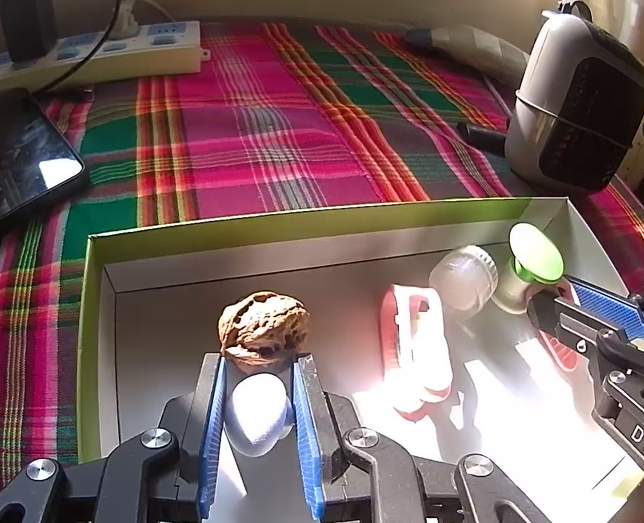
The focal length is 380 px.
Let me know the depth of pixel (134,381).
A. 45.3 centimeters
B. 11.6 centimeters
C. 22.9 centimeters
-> B. 11.6 centimeters
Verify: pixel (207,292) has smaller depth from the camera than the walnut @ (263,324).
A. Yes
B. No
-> B. No
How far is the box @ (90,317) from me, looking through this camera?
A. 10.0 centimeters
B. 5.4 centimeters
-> A. 10.0 centimeters
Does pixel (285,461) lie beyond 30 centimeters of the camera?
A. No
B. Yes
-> A. No
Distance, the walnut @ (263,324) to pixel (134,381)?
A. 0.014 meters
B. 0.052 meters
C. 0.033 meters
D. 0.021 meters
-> B. 0.052 meters
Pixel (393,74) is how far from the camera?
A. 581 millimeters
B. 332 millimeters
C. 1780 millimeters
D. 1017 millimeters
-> B. 332 millimeters
